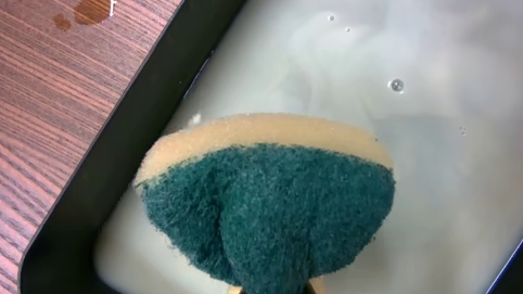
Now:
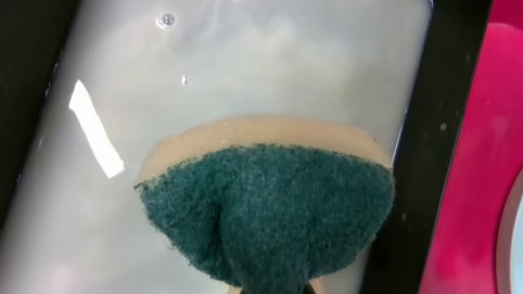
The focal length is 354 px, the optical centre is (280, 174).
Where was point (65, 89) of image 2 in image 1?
[248, 22]
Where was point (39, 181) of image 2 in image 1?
[200, 105]
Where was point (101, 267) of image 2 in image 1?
hidden
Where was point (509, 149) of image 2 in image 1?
out of view
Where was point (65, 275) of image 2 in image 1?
hidden
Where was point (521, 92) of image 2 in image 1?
out of view
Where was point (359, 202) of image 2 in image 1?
on the gripper
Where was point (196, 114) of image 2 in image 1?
[366, 81]
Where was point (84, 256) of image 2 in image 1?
hidden
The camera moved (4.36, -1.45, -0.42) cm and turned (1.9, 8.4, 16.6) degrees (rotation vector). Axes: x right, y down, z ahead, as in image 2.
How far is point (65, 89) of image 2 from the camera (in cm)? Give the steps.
Match in image 1: (248, 22)
Lens distortion: small
Corrected for the turn = (248, 22) rotated by (-1.9, -8.4, -16.6) degrees = (154, 54)
Parallax in x = 154 − 65 = 89 px
Pixels from centre = 154 − 280 = -126 px
Depth = (focal length × move right − pixels from centre × move ahead) / parallax = (354 × 4.36 − (-126) × (-0.42)) / 89 = (1543.44 − 52.92) / 89 = 1490.52 / 89 = 16.7 cm
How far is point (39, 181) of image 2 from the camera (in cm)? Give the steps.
Match in image 1: (200, 105)
Lens distortion: small
Corrected for the turn = (200, 105) rotated by (-1.9, -8.4, -16.6) degrees = (129, 148)
Parallax in x = 129 − 39 = 90 px
Pixels from centre = 129 − 280 = -151 px
Depth = (focal length × move right − pixels from centre × move ahead) / parallax = (354 × 4.36 − (-151) × (-0.42)) / 90 = (1543.44 − 63.42) / 90 = 1480.02 / 90 = 16.4 cm
